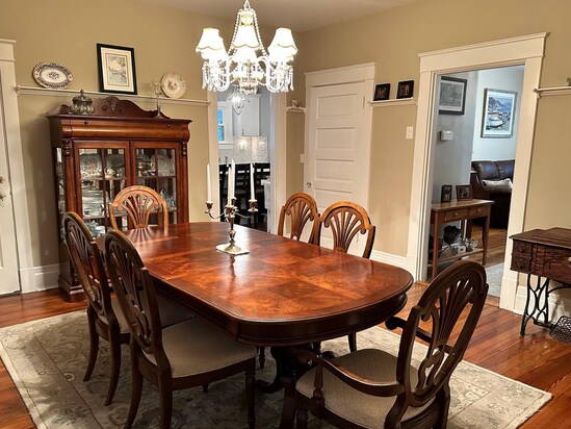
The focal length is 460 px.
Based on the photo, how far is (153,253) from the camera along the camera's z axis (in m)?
2.45

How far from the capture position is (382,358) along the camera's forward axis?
1924mm

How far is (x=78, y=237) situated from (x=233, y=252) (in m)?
0.78

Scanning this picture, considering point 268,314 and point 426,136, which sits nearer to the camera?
point 268,314

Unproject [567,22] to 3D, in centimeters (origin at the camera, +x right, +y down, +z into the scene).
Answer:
(200, -136, 331)

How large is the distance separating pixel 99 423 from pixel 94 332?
51 centimetres

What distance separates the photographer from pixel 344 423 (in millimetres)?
1614

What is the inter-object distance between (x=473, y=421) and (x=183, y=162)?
3106mm

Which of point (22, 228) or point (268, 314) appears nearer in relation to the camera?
point (268, 314)

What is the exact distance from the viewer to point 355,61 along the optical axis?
15.9 feet

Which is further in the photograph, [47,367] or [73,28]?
[73,28]

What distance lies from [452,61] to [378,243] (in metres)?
1.88

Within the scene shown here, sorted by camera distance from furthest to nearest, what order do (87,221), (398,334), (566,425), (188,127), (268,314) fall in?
(188,127) > (87,221) > (398,334) > (566,425) > (268,314)

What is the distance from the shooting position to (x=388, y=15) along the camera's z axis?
4.48m

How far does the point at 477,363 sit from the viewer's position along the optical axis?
2.84 m

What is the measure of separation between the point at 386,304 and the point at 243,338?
0.61 meters

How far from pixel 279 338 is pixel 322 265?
0.71 metres

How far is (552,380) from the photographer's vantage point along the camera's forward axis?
104 inches

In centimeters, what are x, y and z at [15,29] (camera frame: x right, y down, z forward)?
(-221, -151, 370)

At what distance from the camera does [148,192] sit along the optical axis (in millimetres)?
3336

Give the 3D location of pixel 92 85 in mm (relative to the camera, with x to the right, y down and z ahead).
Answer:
(-1750, -1160, 4101)

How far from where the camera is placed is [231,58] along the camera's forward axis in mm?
2857

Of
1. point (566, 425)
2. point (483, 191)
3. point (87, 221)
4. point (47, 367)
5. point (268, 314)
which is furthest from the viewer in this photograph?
point (483, 191)
